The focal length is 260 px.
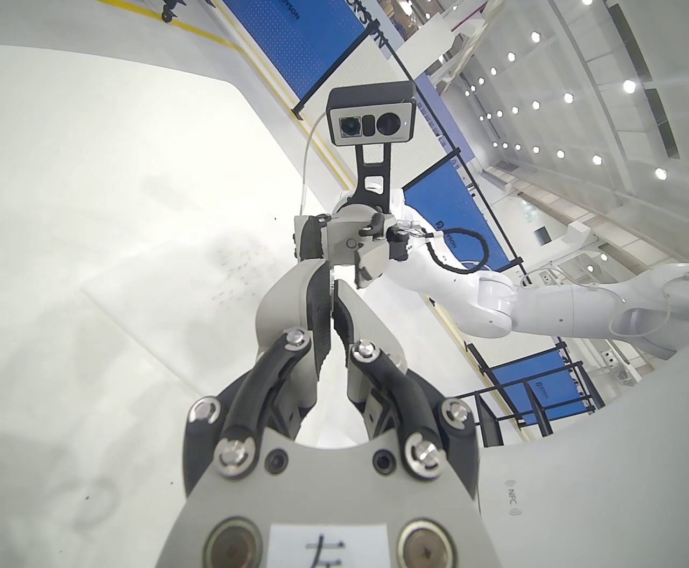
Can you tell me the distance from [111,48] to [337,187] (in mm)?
2034

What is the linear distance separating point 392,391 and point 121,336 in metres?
0.254

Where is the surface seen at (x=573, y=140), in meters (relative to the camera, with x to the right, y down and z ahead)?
(4.768, -2.886, 4.772)

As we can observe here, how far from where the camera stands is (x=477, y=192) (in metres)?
2.746

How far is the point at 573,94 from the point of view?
4.145m

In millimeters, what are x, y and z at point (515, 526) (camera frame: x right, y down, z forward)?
(196, 262, 252)

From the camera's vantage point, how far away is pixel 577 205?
5.171m

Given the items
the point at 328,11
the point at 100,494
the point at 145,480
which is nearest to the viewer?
the point at 100,494

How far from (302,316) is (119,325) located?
0.738ft

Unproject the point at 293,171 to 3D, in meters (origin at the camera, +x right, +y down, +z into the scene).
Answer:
(-0.102, -0.280, 0.634)

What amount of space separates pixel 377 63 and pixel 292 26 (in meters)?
0.930

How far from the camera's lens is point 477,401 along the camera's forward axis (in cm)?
191.1

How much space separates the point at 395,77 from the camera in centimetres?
240.1

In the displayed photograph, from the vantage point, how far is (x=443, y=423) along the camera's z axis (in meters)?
0.067

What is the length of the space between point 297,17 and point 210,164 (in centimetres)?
306.4

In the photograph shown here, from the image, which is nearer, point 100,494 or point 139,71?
point 100,494

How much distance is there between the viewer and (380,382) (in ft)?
0.259

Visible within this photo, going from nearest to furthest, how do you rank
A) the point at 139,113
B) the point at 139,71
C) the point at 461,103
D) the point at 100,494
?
the point at 100,494
the point at 139,113
the point at 139,71
the point at 461,103

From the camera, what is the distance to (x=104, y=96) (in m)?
0.301

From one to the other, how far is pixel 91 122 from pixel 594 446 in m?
0.688

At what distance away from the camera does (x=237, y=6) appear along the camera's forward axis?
7.782ft

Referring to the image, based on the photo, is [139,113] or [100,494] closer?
[100,494]

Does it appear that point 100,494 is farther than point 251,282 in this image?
No
